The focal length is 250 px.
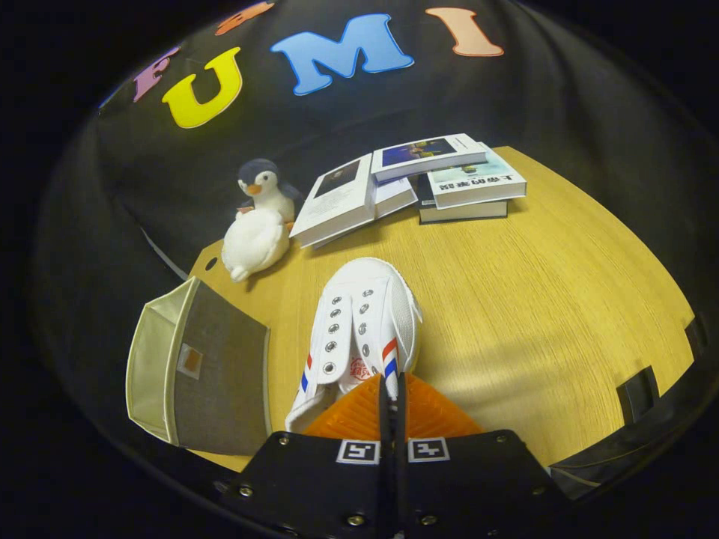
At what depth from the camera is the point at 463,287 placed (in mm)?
320

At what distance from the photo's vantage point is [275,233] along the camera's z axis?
49.5cm

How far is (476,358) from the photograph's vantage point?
247mm

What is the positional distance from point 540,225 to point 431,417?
405 millimetres

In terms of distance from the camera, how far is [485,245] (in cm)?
35.3

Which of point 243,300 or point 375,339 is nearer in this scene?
point 375,339

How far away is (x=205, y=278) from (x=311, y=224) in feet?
1.55

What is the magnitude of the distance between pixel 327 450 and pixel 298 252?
19.34 inches

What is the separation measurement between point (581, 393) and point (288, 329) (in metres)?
0.44

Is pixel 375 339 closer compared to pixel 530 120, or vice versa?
pixel 375 339

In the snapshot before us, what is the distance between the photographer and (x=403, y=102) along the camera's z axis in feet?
1.84

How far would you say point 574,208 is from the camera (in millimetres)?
322

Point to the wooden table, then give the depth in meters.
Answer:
(543, 299), 0.255 meters

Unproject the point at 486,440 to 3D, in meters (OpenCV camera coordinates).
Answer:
(0.042, 0.070, 0.057)

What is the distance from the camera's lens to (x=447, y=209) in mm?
400

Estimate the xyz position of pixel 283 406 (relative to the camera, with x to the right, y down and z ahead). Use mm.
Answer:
(-120, 226, 297)

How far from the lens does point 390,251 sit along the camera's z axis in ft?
1.38

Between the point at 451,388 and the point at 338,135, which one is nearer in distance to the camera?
the point at 451,388

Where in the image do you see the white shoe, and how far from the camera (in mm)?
(362, 329), 159 mm
